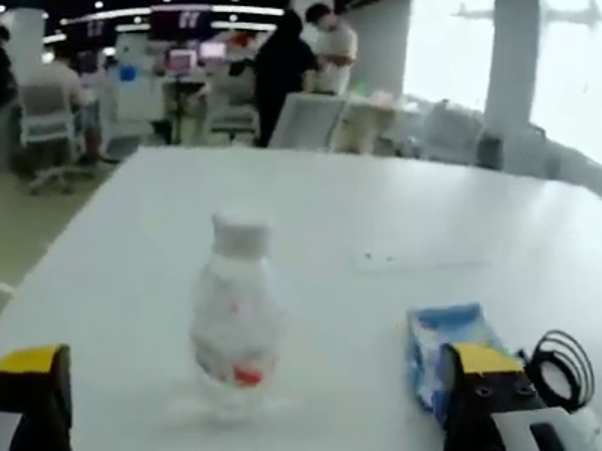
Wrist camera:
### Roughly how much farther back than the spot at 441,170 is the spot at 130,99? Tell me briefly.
Something like 269.5 cm.

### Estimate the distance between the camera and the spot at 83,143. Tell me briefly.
Depth: 224.1 cm.

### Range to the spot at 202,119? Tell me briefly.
About 280.9 cm.

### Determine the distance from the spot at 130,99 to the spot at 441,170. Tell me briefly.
416.3 cm

